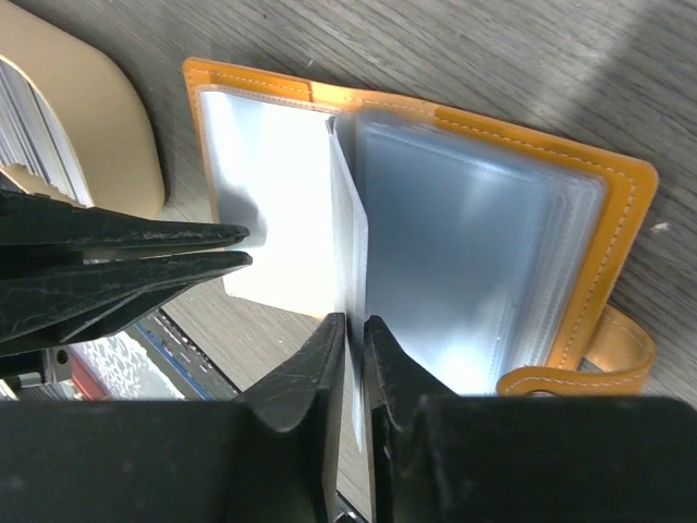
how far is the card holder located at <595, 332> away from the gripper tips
I estimate 71 mm.

